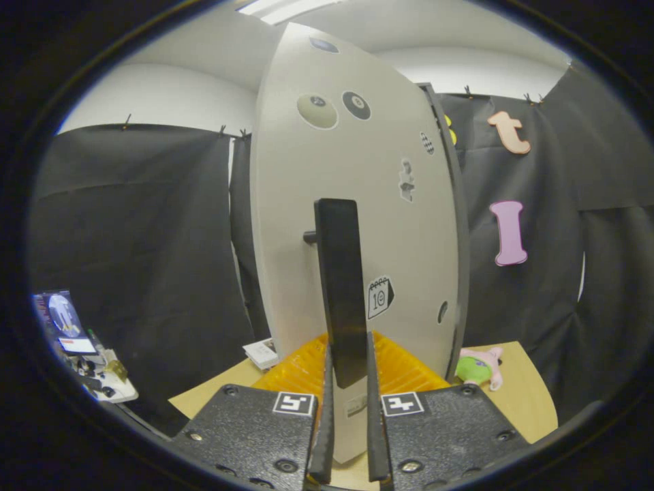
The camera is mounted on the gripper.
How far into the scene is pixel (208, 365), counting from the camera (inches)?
35.6 in.
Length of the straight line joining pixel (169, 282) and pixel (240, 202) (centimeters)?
63.9 cm.
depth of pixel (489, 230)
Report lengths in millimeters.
748 mm.
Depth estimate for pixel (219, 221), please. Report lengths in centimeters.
110.4 cm.
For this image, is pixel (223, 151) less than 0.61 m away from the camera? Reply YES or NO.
NO.
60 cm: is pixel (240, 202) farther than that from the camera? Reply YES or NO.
YES.
